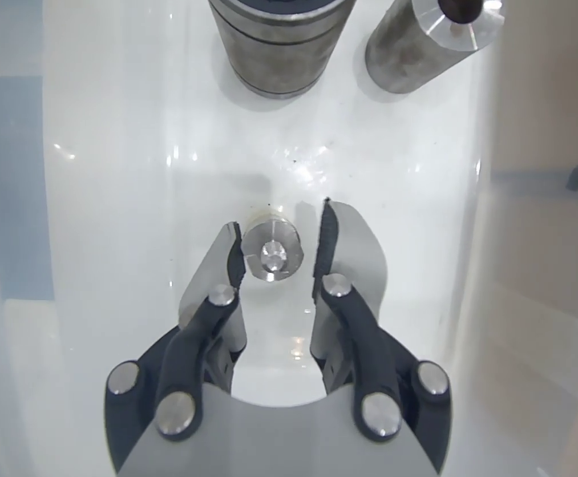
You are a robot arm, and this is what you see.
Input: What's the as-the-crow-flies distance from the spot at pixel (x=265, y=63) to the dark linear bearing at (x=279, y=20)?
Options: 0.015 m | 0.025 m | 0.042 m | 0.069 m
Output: 0.025 m
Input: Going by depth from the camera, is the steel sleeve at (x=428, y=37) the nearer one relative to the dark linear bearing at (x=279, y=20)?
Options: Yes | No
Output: No
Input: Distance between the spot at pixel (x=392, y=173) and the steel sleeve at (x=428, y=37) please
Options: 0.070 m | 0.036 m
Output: 0.070 m
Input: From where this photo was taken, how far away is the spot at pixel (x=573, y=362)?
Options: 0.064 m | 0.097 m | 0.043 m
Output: 0.097 m
